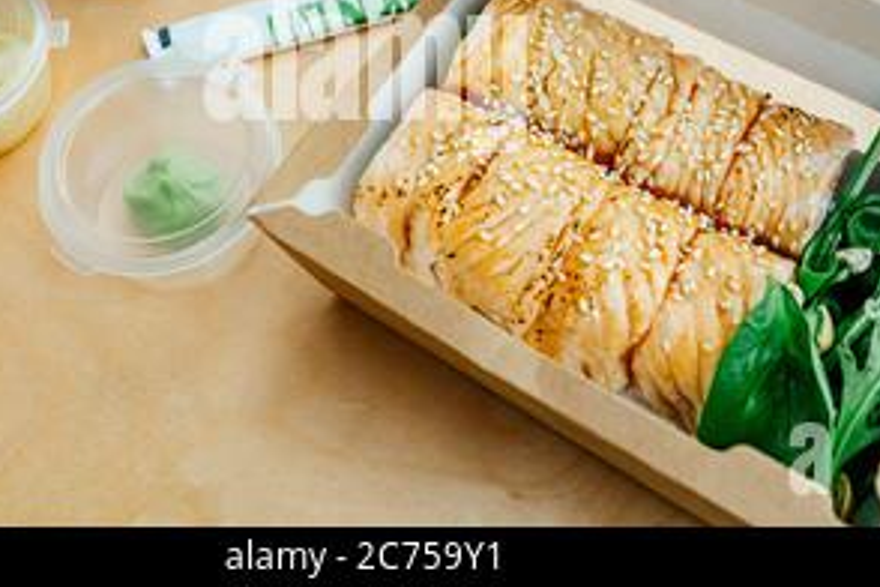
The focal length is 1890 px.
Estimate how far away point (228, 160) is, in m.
0.527
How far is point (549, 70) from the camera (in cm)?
49.7
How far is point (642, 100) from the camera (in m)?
0.493
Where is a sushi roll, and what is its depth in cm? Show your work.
Position in the image: (612, 283)
Endpoints: (573, 369), (654, 199)
Size in the image = √((654 − 573)² + (369 − 199)²) = 188 px
Physical size ≈ 4.6 cm
Distance from the camera = focal length × physical size ÷ size in the image = 1890 × 4.6 ÷ 188 = 46.2 cm
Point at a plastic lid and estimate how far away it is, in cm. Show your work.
Position in the image: (157, 169)
Endpoints: (55, 241), (258, 97)
Size in the image = √((258 − 55)² + (241 − 97)²) = 249 px
Physical size ≈ 6.9 cm
Distance from the camera = focal length × physical size ÷ size in the image = 1890 × 6.9 ÷ 249 = 52.4 cm
